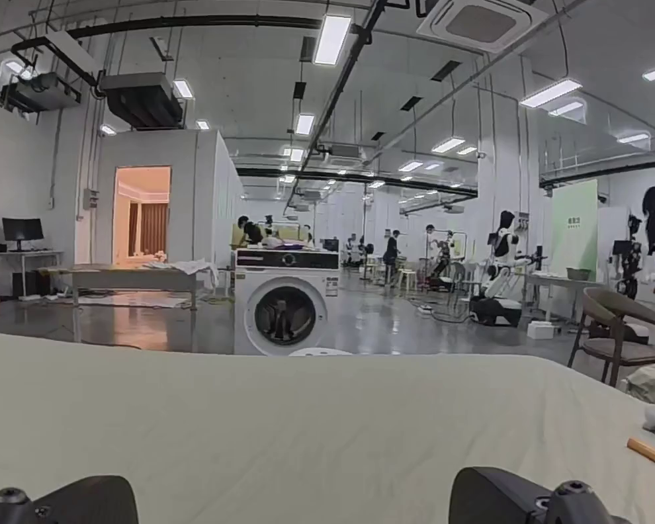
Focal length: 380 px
Depth reading at the spot at pixel <176, 161>?

The distance from the camera to the spot at pixel <176, 161> is 6.59 m.

Let me know the depth of the spot at pixel <556, 280>.

Measured from the camera, the spot at pixel <556, 280> is 4.49 m away.

Where along the depth axis is the spot at pixel <507, 112>, counting from the camera?

Along the camera's viewing axis, the spot at pixel <507, 112> is 6.84 m out.

From the camera, how far is the spot at pixel <241, 4>?

The distance between the lens and the spot at pixel <241, 4> is 5.47 m.

Camera distance of the spot at pixel <498, 208>?

The spot at pixel <498, 208> sits 6.86 m from the camera.

